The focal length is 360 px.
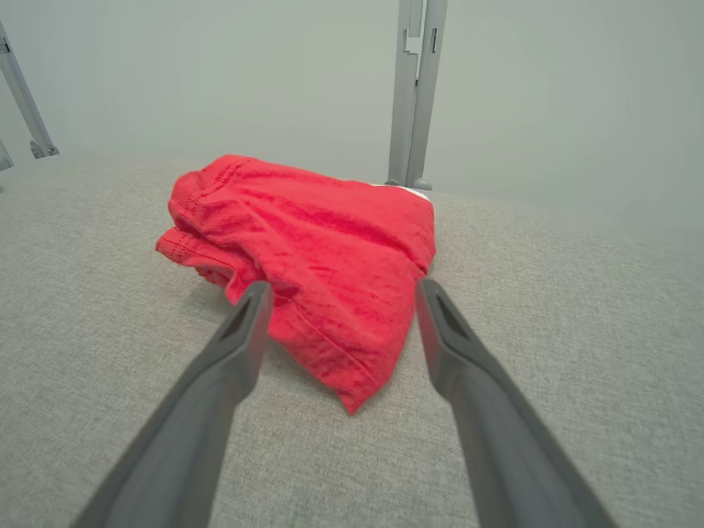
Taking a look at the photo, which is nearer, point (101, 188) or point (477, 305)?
point (477, 305)

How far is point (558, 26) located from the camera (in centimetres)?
55.1

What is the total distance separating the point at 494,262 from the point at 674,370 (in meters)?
0.129

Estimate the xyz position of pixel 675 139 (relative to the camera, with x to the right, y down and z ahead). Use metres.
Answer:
(0.513, -0.198, 0.585)

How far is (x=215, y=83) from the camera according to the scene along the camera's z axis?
74.9 centimetres

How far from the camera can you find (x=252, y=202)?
23.9cm

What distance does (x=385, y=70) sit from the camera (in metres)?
0.646

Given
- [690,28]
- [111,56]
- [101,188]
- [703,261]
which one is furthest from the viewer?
[111,56]

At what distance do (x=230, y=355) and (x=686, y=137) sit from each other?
2.547 ft

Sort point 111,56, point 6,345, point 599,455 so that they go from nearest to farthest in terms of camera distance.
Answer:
point 599,455 → point 6,345 → point 111,56

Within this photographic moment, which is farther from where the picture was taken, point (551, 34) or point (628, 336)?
point (551, 34)

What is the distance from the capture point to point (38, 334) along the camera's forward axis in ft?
0.766

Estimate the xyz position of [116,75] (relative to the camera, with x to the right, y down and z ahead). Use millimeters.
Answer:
(-551, -443, 804)

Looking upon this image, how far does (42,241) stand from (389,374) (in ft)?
1.124

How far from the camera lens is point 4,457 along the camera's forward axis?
174 mm

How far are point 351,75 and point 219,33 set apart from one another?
0.280 m

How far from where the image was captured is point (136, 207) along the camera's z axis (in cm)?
36.9

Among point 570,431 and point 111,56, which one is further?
point 111,56

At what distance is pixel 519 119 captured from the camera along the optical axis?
0.639 meters

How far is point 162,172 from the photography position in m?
0.459

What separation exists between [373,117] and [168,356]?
0.606 m

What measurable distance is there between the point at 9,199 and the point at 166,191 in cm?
19.6

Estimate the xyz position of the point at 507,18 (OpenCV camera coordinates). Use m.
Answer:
(0.242, -0.381, 0.565)
